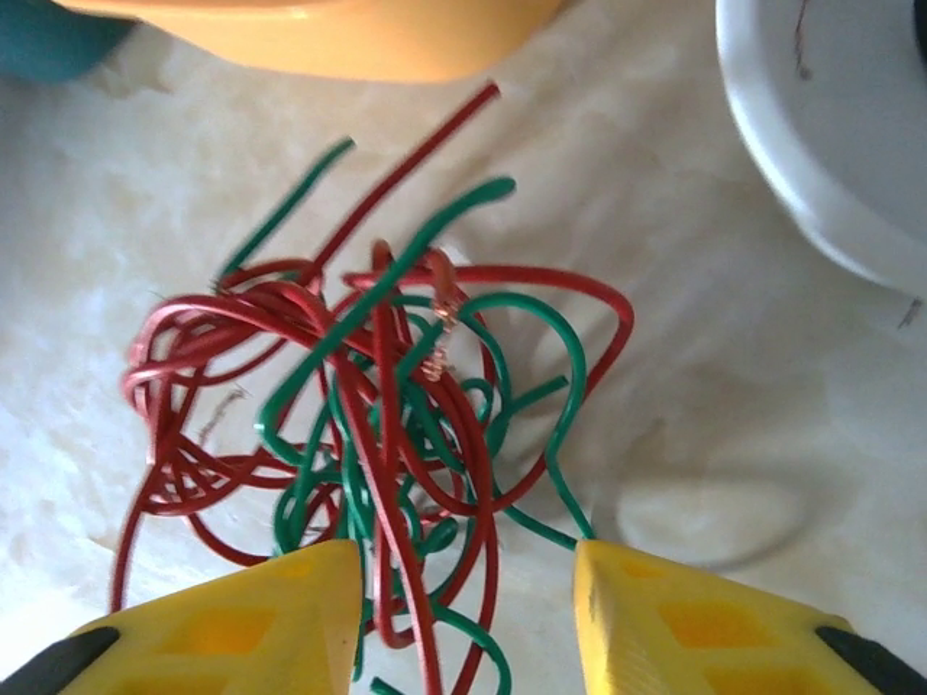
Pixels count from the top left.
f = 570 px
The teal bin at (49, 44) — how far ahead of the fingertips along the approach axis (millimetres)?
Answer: 173 millimetres
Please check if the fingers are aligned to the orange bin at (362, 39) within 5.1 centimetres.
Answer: no
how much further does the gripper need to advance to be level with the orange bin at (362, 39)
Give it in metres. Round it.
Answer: 0.08 metres
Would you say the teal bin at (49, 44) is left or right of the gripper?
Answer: left
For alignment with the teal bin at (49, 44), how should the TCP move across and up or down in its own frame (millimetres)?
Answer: 155 millimetres left; 85 millimetres up
